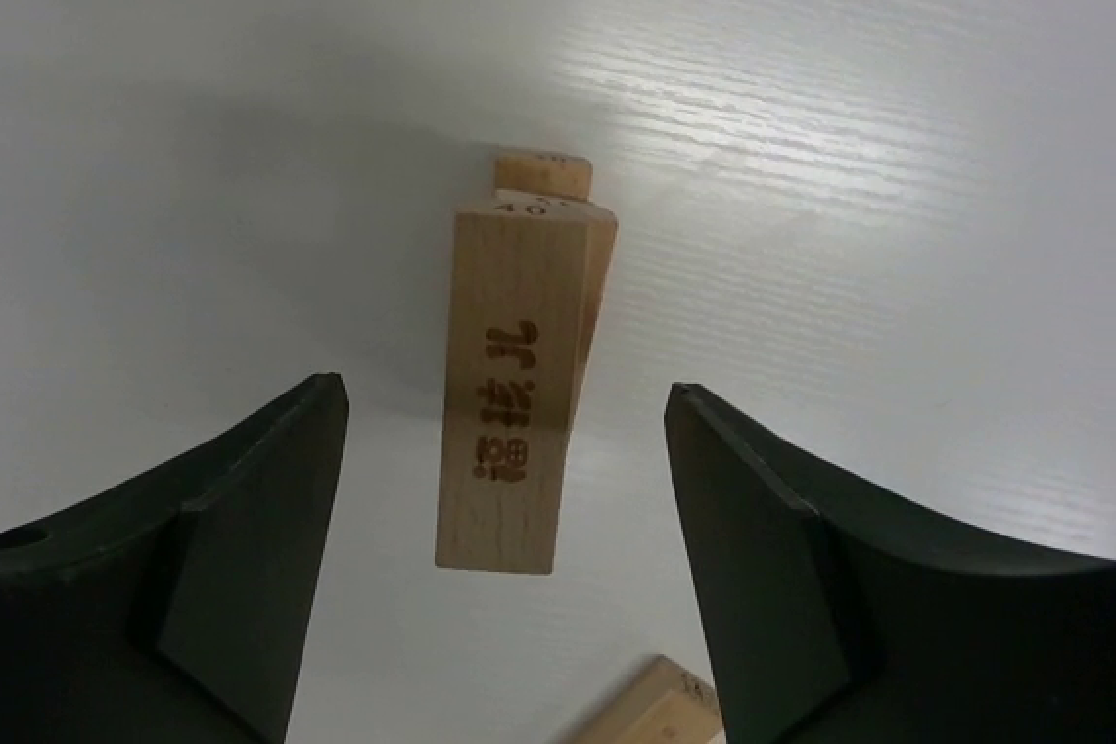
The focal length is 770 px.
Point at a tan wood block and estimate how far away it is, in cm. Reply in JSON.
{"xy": [523, 245], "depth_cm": 13.4}
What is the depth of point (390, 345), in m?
0.22
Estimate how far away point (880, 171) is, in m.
0.21
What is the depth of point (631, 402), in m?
0.23
